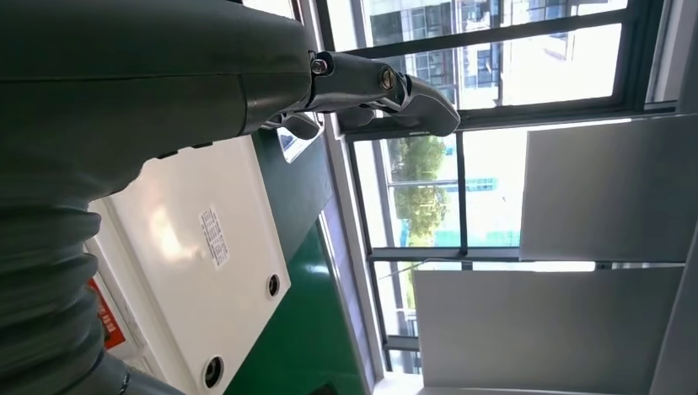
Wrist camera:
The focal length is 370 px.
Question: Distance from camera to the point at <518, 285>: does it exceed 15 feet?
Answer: No

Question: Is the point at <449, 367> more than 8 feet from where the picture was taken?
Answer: Yes

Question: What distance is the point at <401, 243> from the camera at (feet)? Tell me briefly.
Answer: I'd say 11.4 feet.

